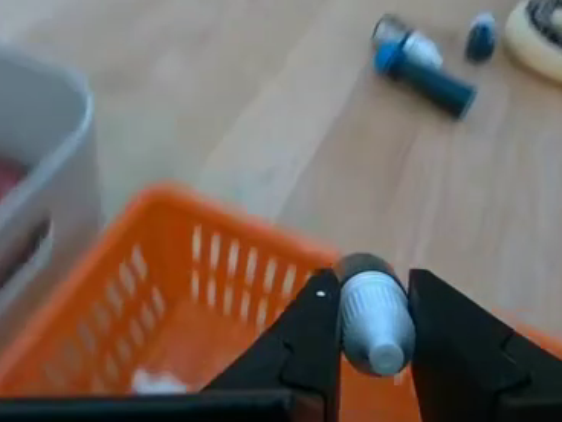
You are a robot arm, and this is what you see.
- Kindly provide the distance between the short blue stick near 439,84 and the spot at pixel 352,116. (in centimetres)
- 5.6 centimetres.
- The small grey-white cylinder near 373,332 and the short blue stick near 439,84: how much farther off is the second one, in centimetres?
- 20.2 centimetres.
- Tell me how far into the scene the spot at pixel 425,22 sits, measured from the camera. (in centimetres)
- 35.1 centimetres.
- What depth would a depth sensor at the camera report for the spot at pixel 352,116, in centimetres?
- 28.3 centimetres.
- Camera-to-spot at pixel 350,237 range, in centimetres?
- 23.2 centimetres.
- Which is further off, the spot at pixel 284,288 or the spot at pixel 374,314?
- The spot at pixel 284,288.
- I want to know how far the spot at pixel 425,22 is from the small grey-white cylinder near 373,332. (in centimetres)
- 32.4 centimetres.
